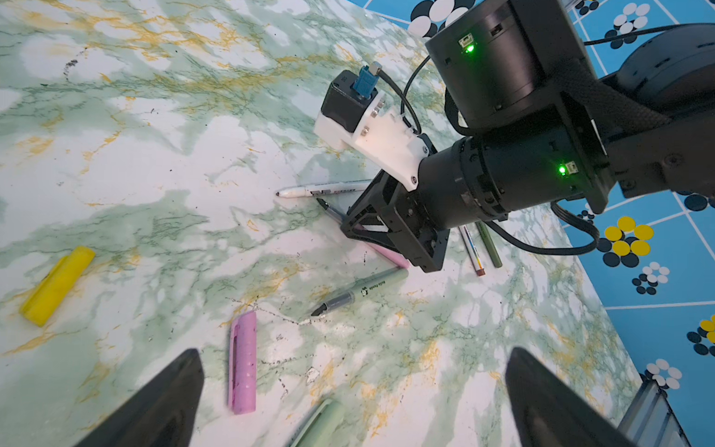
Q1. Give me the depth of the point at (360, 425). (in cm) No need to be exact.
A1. The distance from the camera to the point at (360, 425) is 26 cm.

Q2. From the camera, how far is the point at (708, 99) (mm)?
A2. The point at (708, 99) appears at a camera distance of 134 mm.

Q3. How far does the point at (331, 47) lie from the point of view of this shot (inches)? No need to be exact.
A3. From where the picture was taken, the point at (331, 47) is about 17 in away.

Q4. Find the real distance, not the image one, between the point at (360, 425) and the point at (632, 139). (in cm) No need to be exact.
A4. As the crow flies, the point at (360, 425) to the point at (632, 139) is 25 cm.

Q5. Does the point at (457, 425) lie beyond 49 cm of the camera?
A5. No.

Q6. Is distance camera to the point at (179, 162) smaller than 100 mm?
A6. No.

